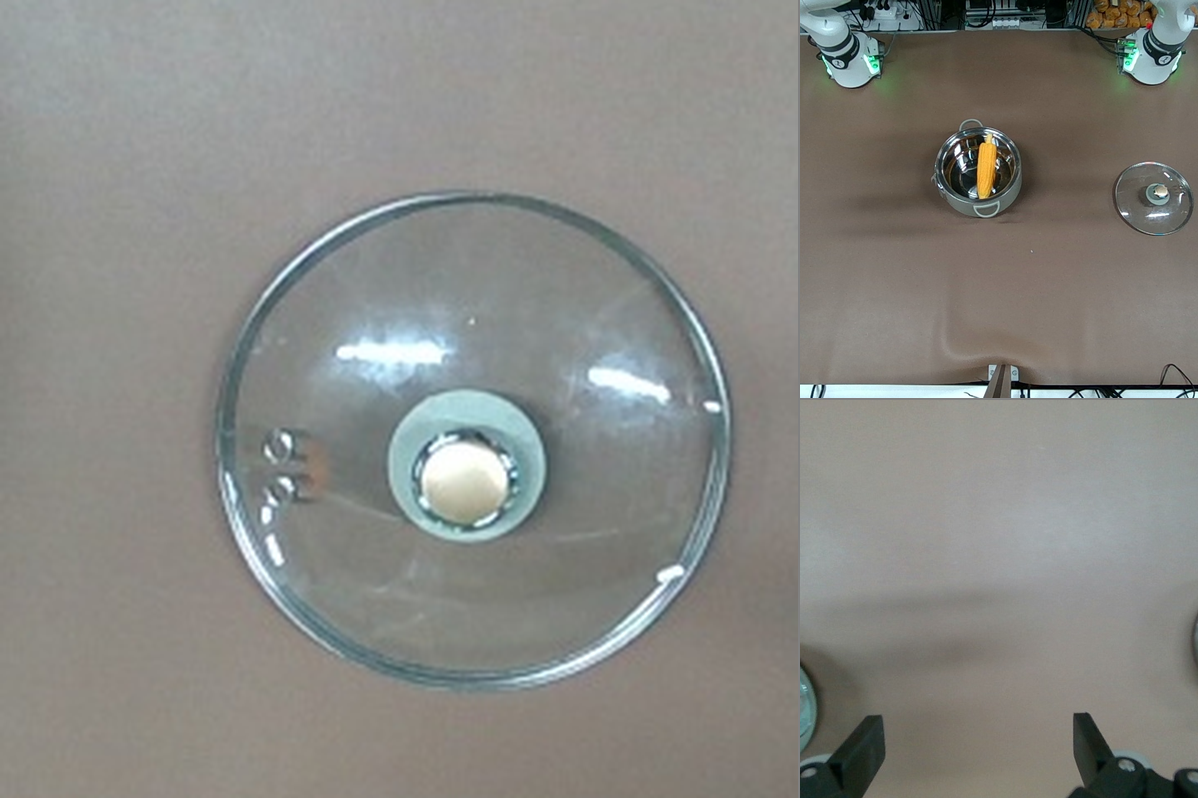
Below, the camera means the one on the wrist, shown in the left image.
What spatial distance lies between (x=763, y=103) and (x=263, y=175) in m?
0.228

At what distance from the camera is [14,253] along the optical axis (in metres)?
0.603

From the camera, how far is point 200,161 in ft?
1.932

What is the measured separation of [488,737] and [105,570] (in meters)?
0.208

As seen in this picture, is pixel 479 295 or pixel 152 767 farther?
pixel 152 767

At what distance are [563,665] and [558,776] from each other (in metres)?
0.061

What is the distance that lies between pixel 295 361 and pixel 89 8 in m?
0.183

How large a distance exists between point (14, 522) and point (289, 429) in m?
0.145

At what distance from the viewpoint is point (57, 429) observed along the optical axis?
0.618m

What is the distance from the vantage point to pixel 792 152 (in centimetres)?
56.8

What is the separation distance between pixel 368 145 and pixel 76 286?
0.499 ft

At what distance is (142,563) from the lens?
627 millimetres

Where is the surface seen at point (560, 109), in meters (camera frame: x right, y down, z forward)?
(0.073, -0.130, 0.573)

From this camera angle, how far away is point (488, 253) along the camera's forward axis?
1.922 ft

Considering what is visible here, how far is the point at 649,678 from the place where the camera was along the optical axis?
2.032 ft

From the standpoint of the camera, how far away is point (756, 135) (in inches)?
22.37

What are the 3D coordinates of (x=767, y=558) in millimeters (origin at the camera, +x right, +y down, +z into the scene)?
(178, 77, 603)

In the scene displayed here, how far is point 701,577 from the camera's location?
60.8 centimetres

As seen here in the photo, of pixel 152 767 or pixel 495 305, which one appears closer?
pixel 495 305

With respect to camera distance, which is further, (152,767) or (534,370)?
(152,767)

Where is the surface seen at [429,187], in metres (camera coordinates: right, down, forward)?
(0.015, -0.096, 0.584)
